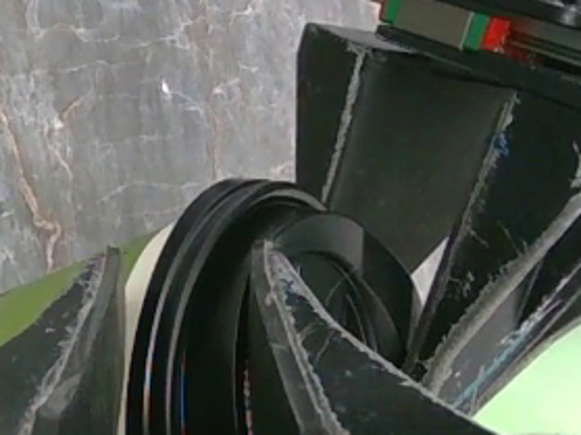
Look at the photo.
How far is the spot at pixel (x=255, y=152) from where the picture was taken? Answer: Around 37.4 cm.
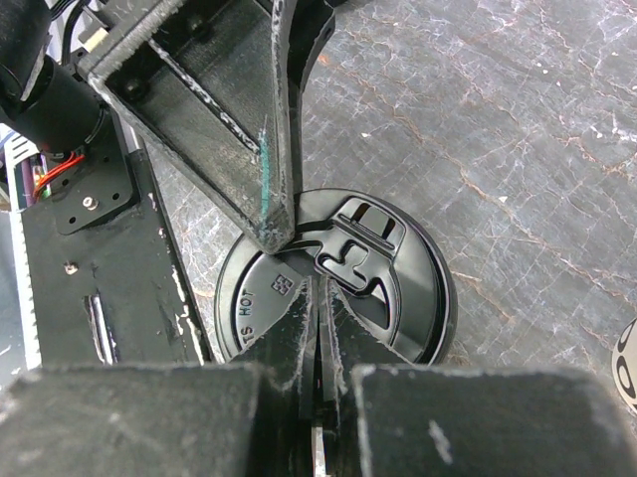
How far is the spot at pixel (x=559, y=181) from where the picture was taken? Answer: Around 26.7 cm.
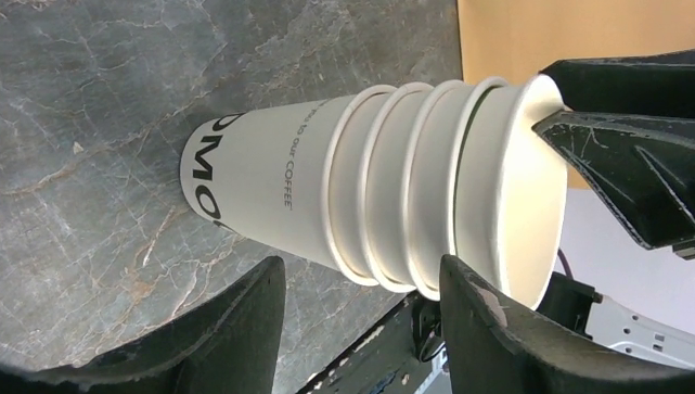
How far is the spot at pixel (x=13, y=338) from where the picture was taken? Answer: Around 20.1 cm.
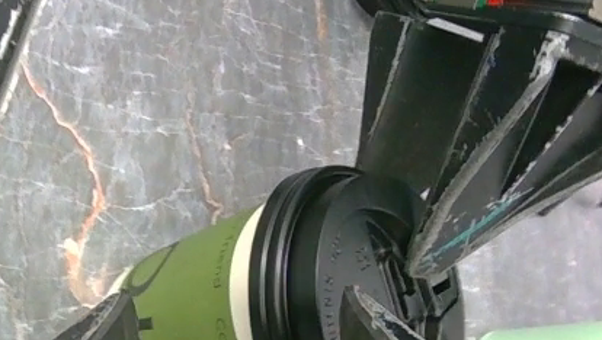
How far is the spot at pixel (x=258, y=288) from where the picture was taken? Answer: Around 16.8 cm.
